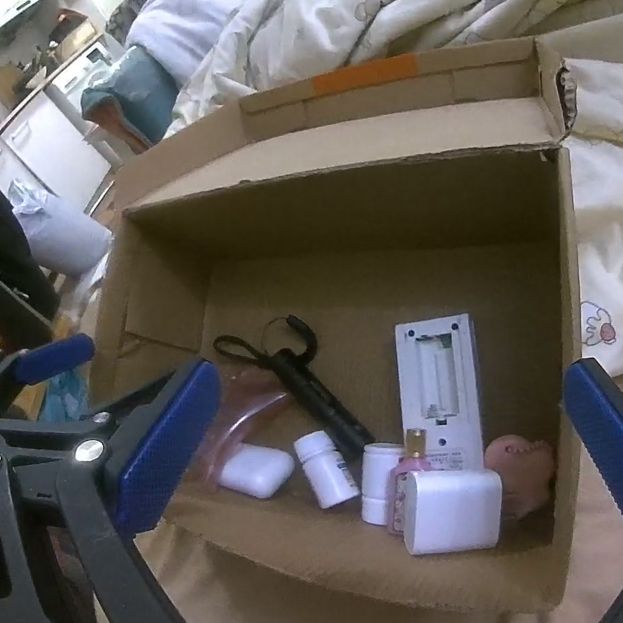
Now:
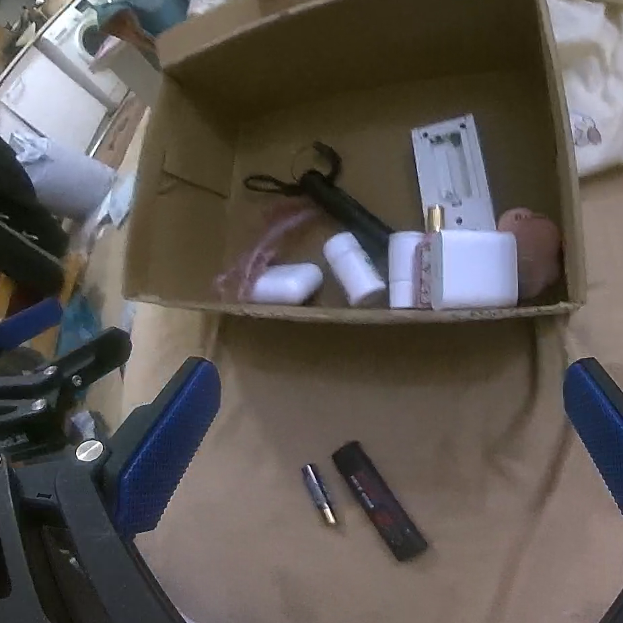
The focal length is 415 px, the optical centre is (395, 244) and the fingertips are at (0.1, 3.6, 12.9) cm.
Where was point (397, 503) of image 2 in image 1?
out of view
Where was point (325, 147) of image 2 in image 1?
[300, 323]
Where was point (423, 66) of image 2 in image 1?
[416, 238]
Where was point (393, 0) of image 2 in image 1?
[386, 175]
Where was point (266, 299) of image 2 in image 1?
[233, 486]
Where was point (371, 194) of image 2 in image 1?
[348, 385]
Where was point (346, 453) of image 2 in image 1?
out of view
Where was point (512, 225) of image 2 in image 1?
[500, 458]
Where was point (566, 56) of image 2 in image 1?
[585, 226]
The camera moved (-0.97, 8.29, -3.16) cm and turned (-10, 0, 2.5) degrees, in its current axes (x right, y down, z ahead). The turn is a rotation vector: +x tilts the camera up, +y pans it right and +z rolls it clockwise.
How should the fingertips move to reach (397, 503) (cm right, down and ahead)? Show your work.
In image 1: out of view, so can't triangulate
Depth ≈ 20.0 cm
Right of the camera ≈ 0.1 cm
Down from the camera ≈ 14.5 cm
Offset = (right, down, depth) - fingertips = (0.1, 14.5, 20.0) - (0.1, 3.6, 12.9) = (0.0, 10.9, 7.1) cm
Is that point where the fingertips would close? no
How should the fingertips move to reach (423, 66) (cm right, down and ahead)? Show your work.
In image 1: (416, 238)
Lens distortion: too large to triangulate
Depth ≈ 28.8 cm
Right of the camera ≈ 2.1 cm
Down from the camera ≈ -13.2 cm
Offset = (right, down, depth) - fingertips = (2.1, -13.2, 28.8) - (0.1, 3.6, 12.9) = (2.0, -16.8, 15.9) cm
Is that point where the fingertips would close? no
